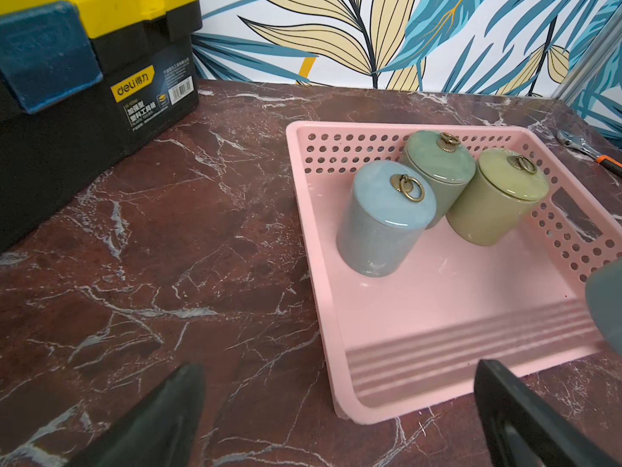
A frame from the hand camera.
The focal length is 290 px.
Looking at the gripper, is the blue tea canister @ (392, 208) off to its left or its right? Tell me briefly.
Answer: Easy: right.
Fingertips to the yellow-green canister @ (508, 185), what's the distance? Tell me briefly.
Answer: 28.2 cm in a straight line.
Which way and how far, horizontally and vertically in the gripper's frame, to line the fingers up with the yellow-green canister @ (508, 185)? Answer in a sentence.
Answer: In the gripper's frame, pointing the fingers straight at the yellow-green canister @ (508, 185) calls for a shift of 17.8 cm right and 2.6 cm down.
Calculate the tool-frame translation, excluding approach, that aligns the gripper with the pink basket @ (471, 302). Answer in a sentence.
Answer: The alignment correction needed for the pink basket @ (471, 302) in the gripper frame is 14.4 cm right and 13.5 cm down.
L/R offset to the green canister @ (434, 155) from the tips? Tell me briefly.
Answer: Roughly 10.1 cm right for the green canister @ (434, 155).
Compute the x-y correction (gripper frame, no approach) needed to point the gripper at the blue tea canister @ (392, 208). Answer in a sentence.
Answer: Aligning the claw with the blue tea canister @ (392, 208) in the gripper's own frame takes 4.5 cm right and 2.1 cm down.
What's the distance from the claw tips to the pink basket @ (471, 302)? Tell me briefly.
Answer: 26.1 cm away.
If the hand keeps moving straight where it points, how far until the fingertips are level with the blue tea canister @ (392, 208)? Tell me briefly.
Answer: Around 15.5 cm to go.
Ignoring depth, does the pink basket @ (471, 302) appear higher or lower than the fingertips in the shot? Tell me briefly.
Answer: In the shot, the pink basket @ (471, 302) appears higher than the fingertips.
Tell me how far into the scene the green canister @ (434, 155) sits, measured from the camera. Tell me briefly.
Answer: 30.1 cm.
